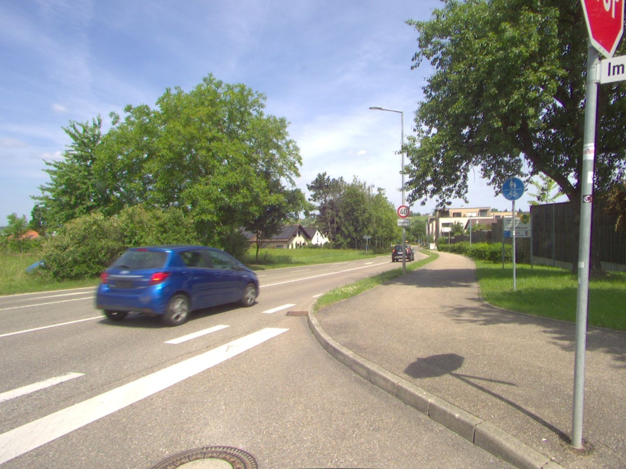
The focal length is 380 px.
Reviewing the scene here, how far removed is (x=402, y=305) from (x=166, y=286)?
4.92m

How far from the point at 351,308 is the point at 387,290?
390 cm

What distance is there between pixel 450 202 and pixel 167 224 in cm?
1403

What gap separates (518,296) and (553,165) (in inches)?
242

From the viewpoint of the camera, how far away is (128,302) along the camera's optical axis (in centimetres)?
663

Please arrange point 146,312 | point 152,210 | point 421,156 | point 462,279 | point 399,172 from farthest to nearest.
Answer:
point 152,210, point 462,279, point 399,172, point 421,156, point 146,312

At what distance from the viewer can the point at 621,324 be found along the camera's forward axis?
4.91 metres

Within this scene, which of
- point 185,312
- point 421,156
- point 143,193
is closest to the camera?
point 185,312

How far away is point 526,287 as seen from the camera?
1009 cm

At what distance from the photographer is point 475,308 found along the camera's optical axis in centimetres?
759

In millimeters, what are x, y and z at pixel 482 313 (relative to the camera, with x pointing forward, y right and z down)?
(6817, 3102, 1391)

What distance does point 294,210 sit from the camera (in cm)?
2903

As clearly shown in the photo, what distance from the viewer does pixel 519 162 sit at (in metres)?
13.1

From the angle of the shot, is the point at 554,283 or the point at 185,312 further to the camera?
the point at 554,283

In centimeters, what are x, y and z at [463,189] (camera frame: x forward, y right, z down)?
(1299, 523, -150)

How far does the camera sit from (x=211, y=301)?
834 centimetres

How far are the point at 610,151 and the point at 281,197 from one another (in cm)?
1858

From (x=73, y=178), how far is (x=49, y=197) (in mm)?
1965

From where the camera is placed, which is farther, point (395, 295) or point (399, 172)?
point (399, 172)

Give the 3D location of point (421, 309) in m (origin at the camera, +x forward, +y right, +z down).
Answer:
(7.76, 2.23, 1.49)

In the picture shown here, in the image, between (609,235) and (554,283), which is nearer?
(554,283)

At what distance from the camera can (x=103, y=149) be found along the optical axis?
2394 cm

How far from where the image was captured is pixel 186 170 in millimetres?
27798
